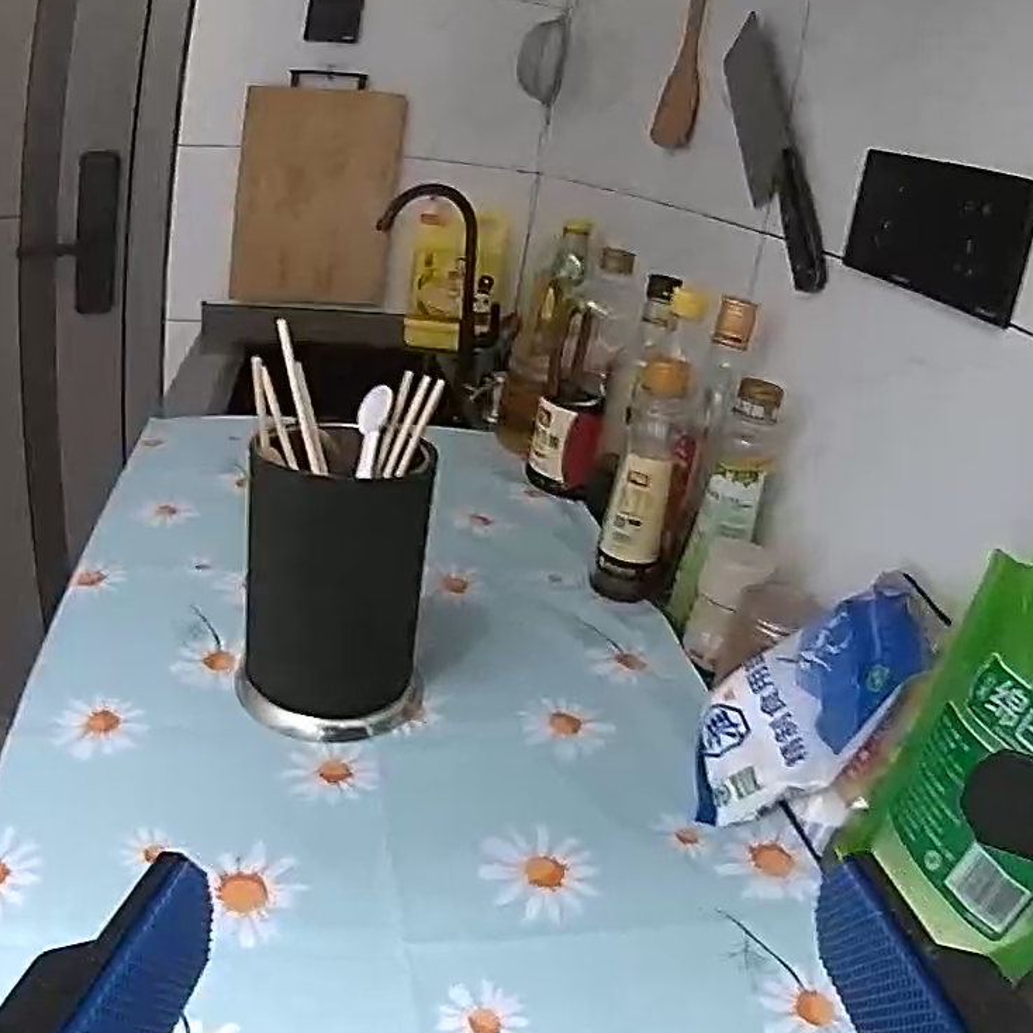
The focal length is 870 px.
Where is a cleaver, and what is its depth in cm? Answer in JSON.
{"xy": [755, 90], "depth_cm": 63.4}
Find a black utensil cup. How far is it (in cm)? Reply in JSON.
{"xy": [332, 598], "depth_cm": 47.3}
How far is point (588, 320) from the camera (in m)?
0.836
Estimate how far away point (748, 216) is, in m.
0.688
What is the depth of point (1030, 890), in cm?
35.4
